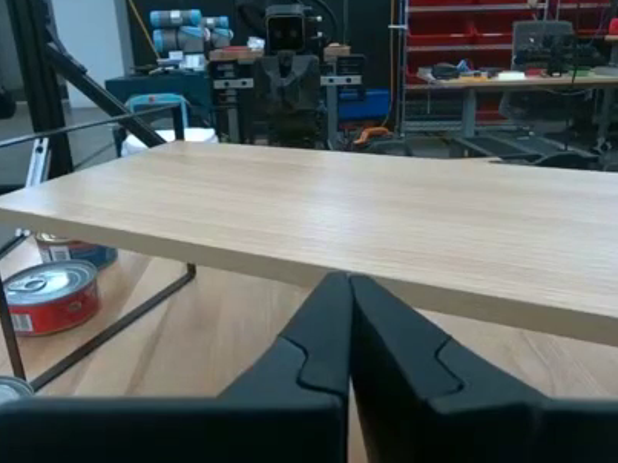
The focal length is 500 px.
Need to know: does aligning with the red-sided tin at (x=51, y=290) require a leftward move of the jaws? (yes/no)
yes
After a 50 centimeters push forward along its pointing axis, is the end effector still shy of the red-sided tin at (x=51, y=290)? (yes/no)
no
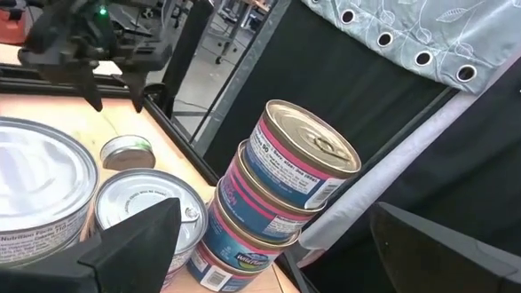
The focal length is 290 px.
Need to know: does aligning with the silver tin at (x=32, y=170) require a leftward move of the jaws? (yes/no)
yes
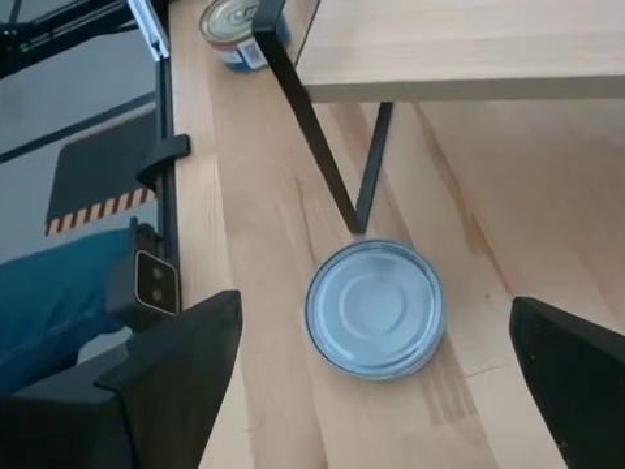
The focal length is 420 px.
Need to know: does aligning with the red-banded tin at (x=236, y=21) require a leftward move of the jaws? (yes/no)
yes
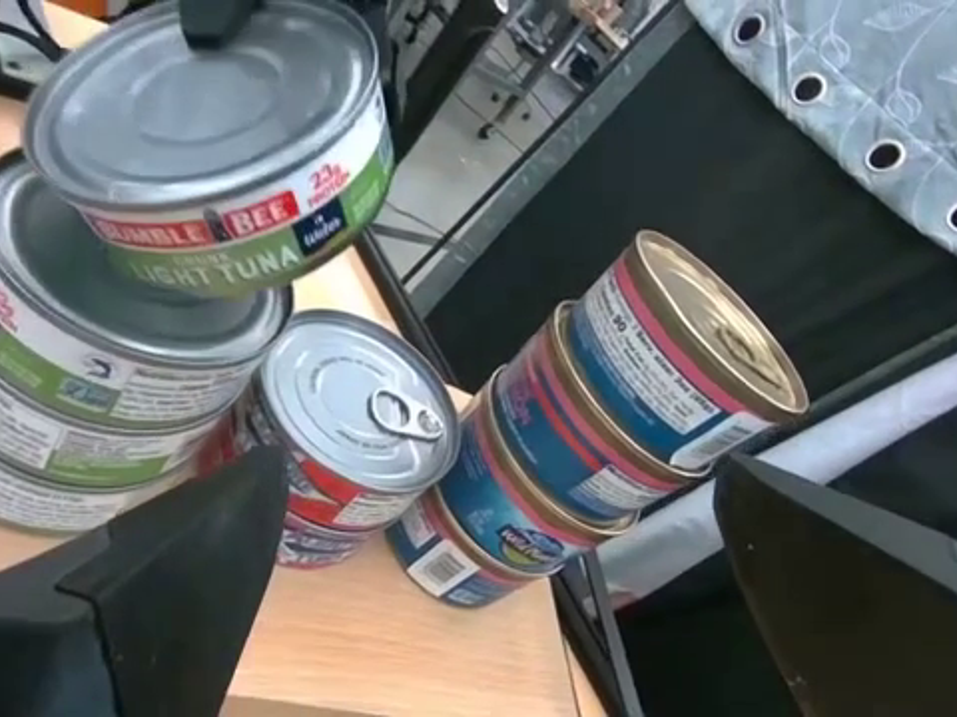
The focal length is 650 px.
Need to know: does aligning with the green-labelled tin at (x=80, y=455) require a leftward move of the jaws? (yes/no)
yes
